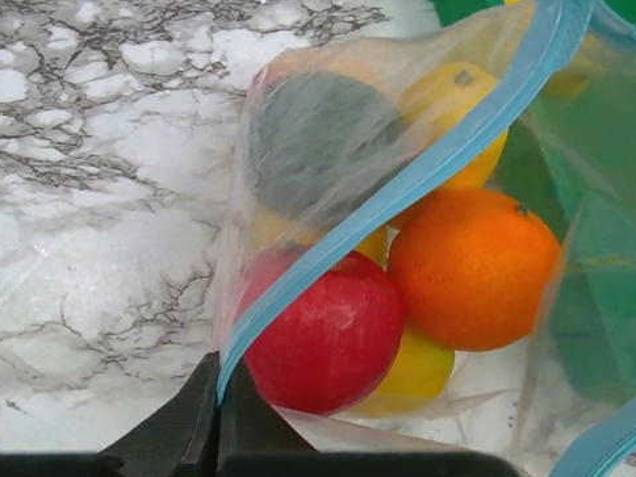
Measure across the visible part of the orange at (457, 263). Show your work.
True span ≈ 6.4 cm
Edge pixels: (394, 241), (541, 294)
Span in pixels = √((541 − 394)² + (294 − 241)²) = 156 px
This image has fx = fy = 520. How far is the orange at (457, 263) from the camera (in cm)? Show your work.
Depth = focal length × true span ÷ span in pixels = 520 × 6.4 ÷ 156 = 21.3 cm
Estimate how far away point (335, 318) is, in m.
0.20
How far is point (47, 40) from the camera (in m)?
0.32
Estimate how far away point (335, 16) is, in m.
0.35
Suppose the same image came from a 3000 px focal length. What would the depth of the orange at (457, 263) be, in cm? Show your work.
Depth = focal length × true span ÷ span in pixels = 3000 × 6.4 ÷ 156 = 123.1 cm
